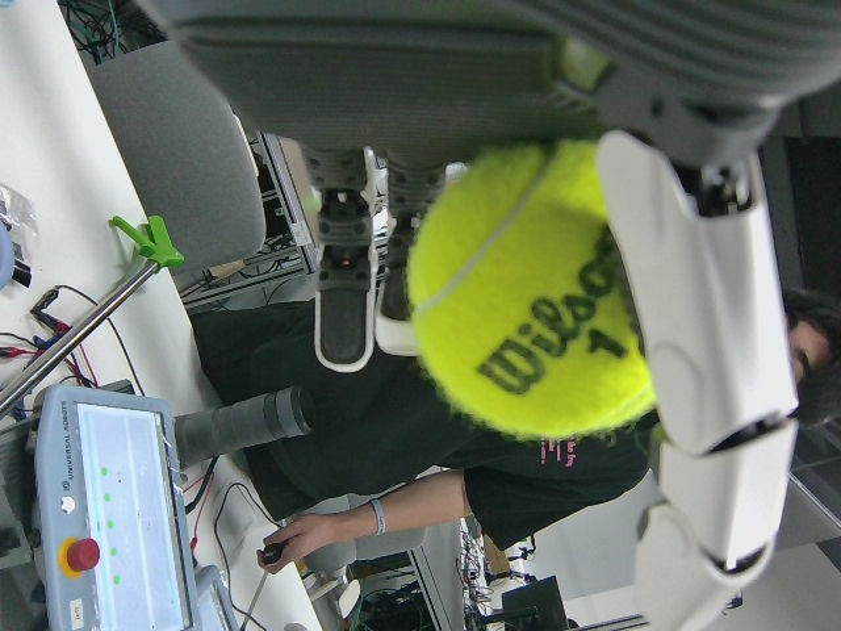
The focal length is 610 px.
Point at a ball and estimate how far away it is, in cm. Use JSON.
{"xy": [531, 296], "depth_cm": 10.1}
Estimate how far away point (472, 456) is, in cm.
113.6
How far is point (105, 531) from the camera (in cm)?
63.3
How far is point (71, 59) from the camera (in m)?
0.86
